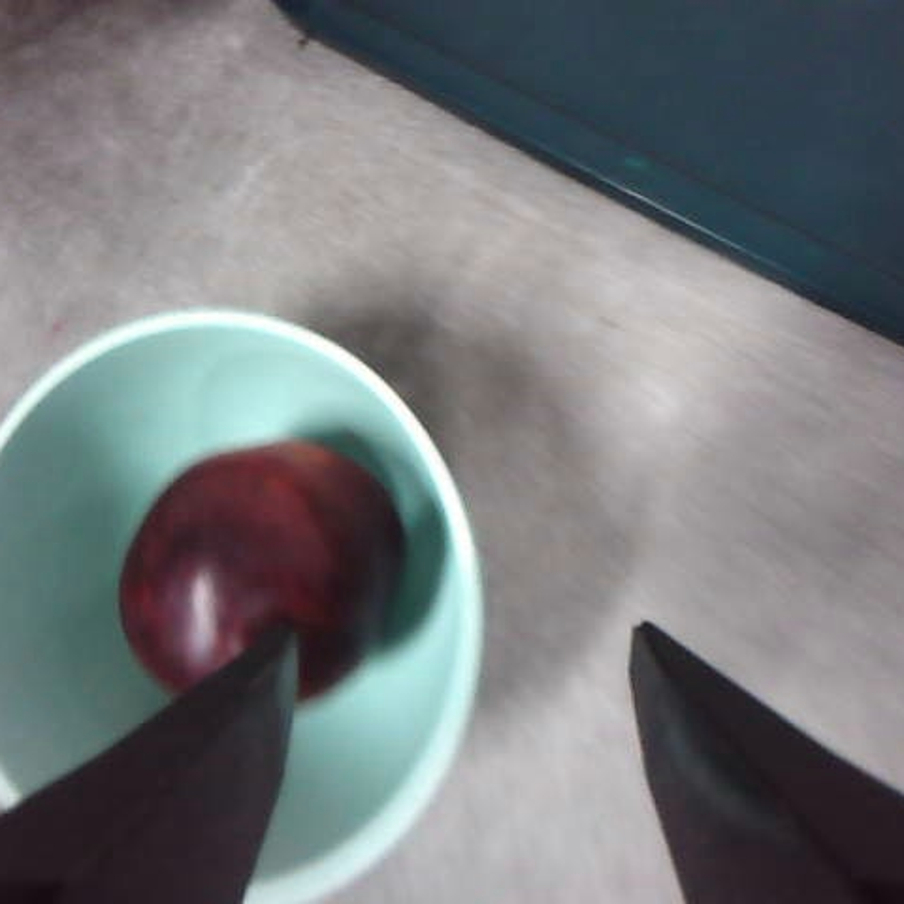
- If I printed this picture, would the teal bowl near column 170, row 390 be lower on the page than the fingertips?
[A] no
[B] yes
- [A] no
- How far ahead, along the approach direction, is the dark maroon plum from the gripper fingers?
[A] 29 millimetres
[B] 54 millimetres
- [B] 54 millimetres
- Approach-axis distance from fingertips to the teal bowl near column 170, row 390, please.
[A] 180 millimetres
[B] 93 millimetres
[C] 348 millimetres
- [B] 93 millimetres
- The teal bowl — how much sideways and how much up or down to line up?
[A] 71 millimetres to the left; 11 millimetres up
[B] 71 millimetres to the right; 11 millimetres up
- [A] 71 millimetres to the left; 11 millimetres up
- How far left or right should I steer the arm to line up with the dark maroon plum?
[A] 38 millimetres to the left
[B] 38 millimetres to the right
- [A] 38 millimetres to the left
